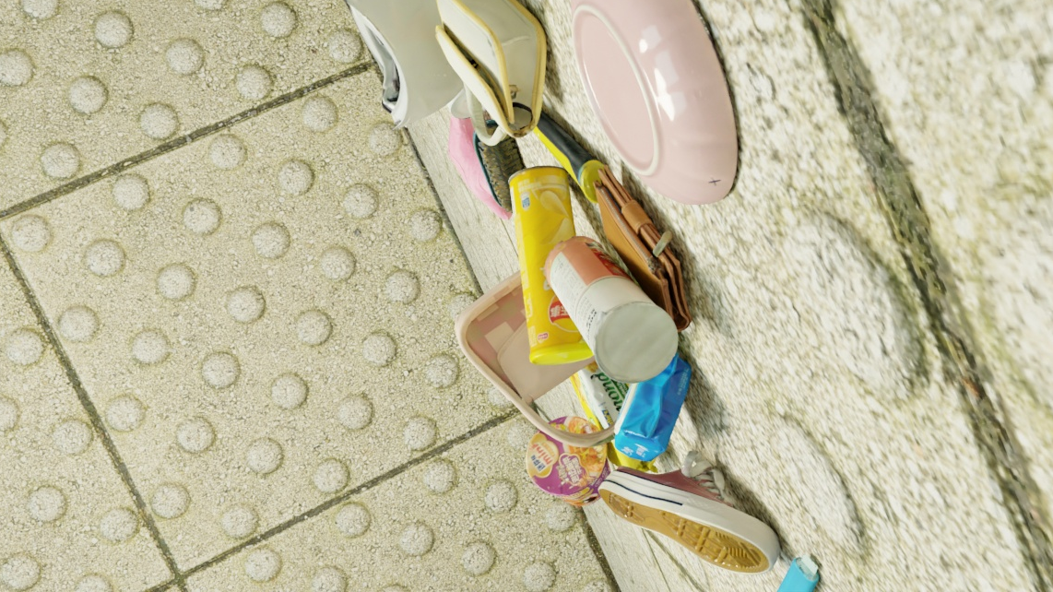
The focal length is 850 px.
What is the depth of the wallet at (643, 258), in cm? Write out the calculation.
Opposite edges: (595, 182), (691, 314)
Actual span ~ 14.5 cm
Apparent span = sqrt((691 - 595)**2 + (314 - 182)**2) = 163 px
Depth = focal length * actual span / apparent span = 850 * 14.5 / 163 = 75.6 cm
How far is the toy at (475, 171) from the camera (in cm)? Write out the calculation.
Opposite edges: (455, 117), (499, 218)
Actual span ~ 17.5 cm
Apparent span = sqrt((499 - 455)**2 + (218 - 117)**2) = 110 px
Depth = focal length * actual span / apparent span = 850 * 17.5 / 110 = 135.2 cm
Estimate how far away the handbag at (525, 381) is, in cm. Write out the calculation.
Opposite edges: (479, 298), (602, 444)
Actual span ~ 23.4 cm
Apparent span = sqrt((602 - 479)**2 + (444 - 298)**2) = 191 px
Depth = focal length * actual span / apparent span = 850 * 23.4 / 191 = 104.1 cm
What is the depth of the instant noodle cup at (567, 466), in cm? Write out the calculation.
Opposite edges: (574, 415), (574, 505)
Actual span ~ 12.4 cm
Apparent span = 505 - 415 = 90 px
Depth = focal length * actual span / apparent span = 850 * 12.4 / 90 = 117.1 cm
